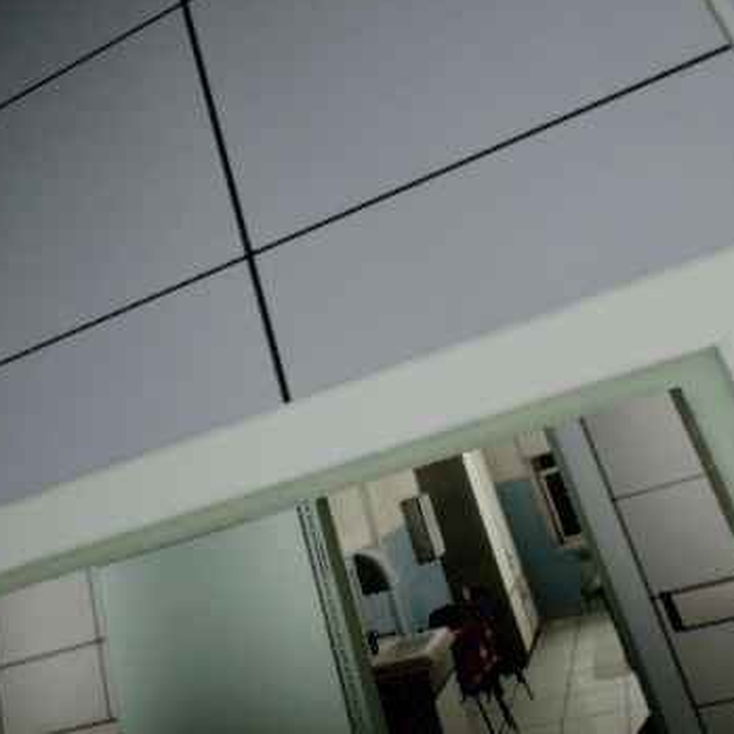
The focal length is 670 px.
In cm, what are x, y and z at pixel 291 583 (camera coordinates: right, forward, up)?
(-46, 429, -124)

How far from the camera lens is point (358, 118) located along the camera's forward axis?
951 millimetres

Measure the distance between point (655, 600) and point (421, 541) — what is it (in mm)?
3379

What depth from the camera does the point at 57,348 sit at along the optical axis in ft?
3.64

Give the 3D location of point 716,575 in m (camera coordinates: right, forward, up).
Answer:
(1.73, 3.67, -0.99)

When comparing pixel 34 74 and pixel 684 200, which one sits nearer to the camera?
pixel 684 200

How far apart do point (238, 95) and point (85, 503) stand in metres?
0.67

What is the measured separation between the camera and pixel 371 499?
20.9 ft

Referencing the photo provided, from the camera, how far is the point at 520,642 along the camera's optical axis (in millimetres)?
7301

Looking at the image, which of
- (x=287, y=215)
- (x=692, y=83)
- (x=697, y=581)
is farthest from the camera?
(x=697, y=581)

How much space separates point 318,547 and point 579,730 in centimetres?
267

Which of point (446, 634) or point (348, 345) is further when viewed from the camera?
point (446, 634)

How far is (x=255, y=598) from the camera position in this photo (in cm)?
434

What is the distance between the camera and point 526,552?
884cm

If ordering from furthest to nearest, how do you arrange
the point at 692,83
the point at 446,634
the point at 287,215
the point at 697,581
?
the point at 446,634 > the point at 697,581 > the point at 287,215 > the point at 692,83

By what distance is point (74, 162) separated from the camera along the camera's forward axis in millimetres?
1127

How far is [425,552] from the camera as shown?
273 inches

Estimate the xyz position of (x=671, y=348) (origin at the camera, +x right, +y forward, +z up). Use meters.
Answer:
(0.35, 0.79, 0.03)

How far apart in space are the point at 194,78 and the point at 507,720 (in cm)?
605

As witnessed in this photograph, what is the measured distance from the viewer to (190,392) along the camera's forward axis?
102 centimetres

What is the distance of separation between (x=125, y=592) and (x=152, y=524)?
12.8 ft

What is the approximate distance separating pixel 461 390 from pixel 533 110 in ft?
1.26

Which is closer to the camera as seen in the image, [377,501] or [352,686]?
[352,686]
